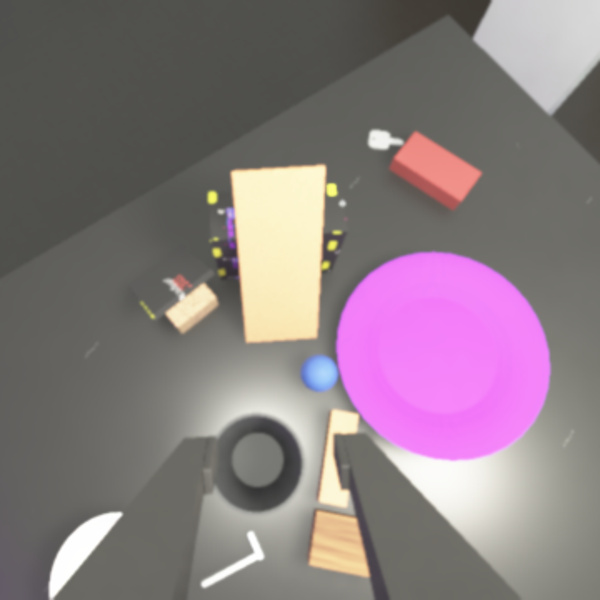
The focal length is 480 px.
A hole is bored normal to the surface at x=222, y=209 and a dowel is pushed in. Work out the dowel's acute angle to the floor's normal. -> 0 degrees
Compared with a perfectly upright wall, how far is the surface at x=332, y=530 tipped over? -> 90 degrees
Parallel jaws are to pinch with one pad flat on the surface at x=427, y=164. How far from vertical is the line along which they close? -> 0 degrees
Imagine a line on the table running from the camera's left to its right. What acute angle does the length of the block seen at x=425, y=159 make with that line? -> 37 degrees
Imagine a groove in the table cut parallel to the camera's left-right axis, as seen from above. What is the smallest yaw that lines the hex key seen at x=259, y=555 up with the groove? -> 27 degrees
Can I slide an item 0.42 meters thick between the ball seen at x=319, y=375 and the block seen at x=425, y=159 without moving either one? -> nope
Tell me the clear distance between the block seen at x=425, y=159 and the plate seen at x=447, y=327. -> 0.07 meters
